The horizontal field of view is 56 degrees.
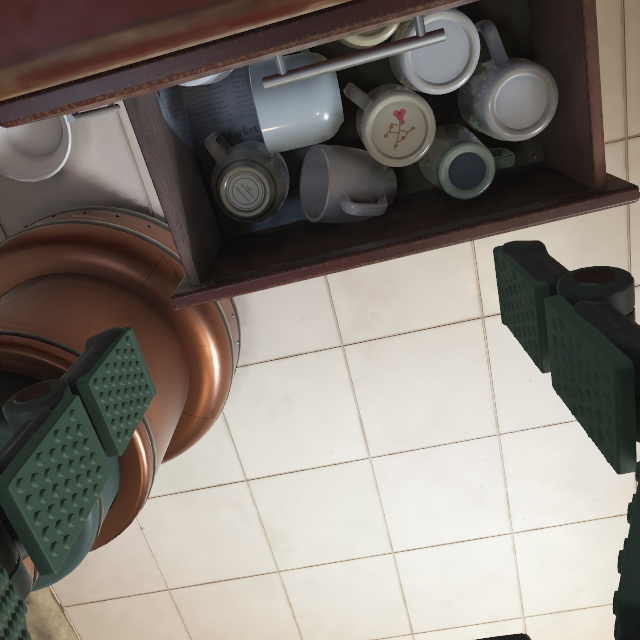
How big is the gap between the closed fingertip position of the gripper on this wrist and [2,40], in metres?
0.244

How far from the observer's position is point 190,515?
4.854 feet

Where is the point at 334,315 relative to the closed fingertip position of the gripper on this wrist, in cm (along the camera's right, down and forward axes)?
(3.2, -1.5, 108.7)

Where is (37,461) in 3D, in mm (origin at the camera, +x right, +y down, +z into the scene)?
(-59, 29, 125)

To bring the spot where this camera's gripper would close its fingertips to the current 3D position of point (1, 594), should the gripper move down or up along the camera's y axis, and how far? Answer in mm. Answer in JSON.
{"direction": "down", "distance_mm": 42}

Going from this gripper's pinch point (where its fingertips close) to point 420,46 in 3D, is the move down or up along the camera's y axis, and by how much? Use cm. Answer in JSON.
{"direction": "up", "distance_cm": 20.3}

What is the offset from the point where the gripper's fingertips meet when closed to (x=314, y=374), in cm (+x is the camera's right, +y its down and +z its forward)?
(-1.1, 11.4, 114.4)

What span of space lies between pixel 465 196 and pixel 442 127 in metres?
0.108

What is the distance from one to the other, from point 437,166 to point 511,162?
8.5 centimetres

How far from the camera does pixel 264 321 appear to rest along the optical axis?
4.147 feet

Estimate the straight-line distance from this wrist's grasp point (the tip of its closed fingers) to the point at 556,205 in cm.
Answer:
45.8

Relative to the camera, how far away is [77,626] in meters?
1.643

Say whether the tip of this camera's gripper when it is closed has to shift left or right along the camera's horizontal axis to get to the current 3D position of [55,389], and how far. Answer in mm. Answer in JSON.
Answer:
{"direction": "left", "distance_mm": 64}

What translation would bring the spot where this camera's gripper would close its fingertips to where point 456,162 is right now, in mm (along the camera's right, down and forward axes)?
(136, -162, 423)

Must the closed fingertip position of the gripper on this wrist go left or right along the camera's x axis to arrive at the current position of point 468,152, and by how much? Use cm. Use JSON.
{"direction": "right", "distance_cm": 14.7}

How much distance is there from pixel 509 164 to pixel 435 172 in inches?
3.17

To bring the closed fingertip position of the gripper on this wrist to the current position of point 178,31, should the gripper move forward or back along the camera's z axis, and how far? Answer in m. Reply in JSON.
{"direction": "forward", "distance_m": 0.122}

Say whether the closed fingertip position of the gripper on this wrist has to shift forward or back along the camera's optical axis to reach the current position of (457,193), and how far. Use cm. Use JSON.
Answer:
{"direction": "forward", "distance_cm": 43.3}

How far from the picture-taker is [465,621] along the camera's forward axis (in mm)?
1615

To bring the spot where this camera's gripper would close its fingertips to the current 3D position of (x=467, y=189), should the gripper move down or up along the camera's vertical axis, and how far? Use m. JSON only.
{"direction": "up", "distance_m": 0.137}
